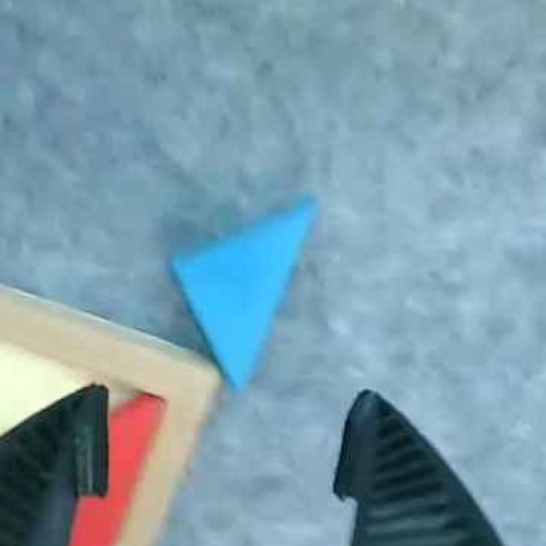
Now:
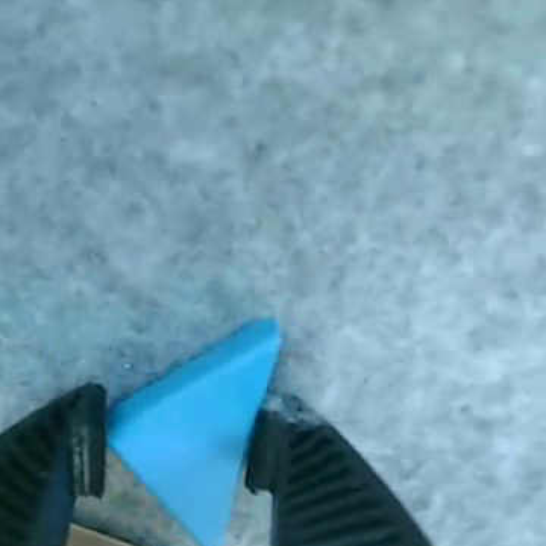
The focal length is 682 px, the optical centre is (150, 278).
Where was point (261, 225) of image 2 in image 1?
[269, 123]
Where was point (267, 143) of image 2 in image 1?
[271, 61]
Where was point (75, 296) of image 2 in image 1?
[137, 178]
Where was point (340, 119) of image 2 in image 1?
[320, 41]
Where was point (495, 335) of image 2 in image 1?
[446, 208]
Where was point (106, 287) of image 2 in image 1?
[161, 170]
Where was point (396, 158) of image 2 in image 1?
[364, 70]
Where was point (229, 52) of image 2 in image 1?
out of view
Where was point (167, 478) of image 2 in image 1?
[203, 313]
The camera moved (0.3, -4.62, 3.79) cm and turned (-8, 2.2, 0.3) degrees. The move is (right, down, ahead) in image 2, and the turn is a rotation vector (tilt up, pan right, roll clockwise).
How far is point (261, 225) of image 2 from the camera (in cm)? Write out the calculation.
Same point in image 1: (269, 123)
Lens distortion: small
Corrected for the turn = (269, 123) rotated by (8, -2.2, -0.3) degrees = (246, 20)
Disparity in y = 20 - 225 = -205 px
Pixels from centre = 20 - 278 = -258 px
Depth = (focal length * move down - pixels from centre * move ahead) / disparity = (682 * (-4.62) - (-258) * 3.79) / (-205) = (-3150.84 - (-977.82)) / (-205) = -2173.02 / (-205) = 10.6 cm
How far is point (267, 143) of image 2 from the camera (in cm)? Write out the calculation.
Same point in image 1: (271, 61)
Lens distortion: small
Corrected for the turn = (271, 61) rotated by (8, -2.2, -0.3) degrees = (249, -48)
Disparity in y = -48 - 143 = -191 px
Pixels from centre = -48 - 278 = -326 px
Depth = (focal length * move down - pixels from centre * move ahead) / disparity = (682 * (-4.62) - (-326) * 3.79) / (-191) = (-3150.84 - (-1235.54)) / (-191) = -1915.3 / (-191) = 10.0 cm
